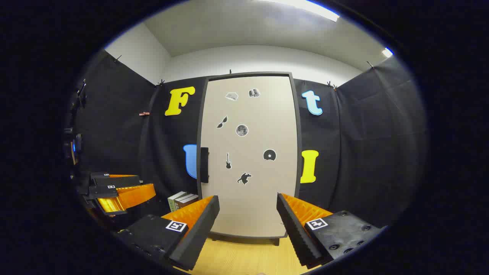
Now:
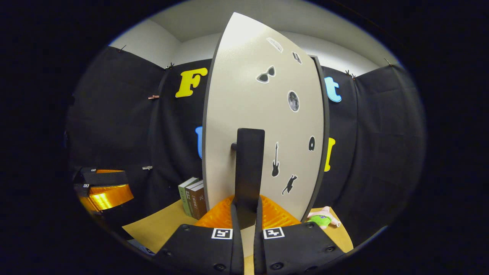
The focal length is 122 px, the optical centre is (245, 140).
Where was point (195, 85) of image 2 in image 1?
[183, 104]
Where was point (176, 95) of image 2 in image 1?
[165, 113]
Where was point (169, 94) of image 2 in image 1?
[159, 111]
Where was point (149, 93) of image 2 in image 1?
[140, 109]
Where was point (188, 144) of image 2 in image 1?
[176, 160]
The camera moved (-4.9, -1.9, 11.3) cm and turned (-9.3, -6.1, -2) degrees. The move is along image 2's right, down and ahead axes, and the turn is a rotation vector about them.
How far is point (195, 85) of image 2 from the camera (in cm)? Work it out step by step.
Same point in image 1: (183, 104)
Lens distortion: too large to triangulate
Depth by eye ≈ 81.3 cm
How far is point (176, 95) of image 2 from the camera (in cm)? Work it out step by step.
Same point in image 1: (165, 113)
Lens distortion: too large to triangulate
Depth by eye ≈ 84.1 cm
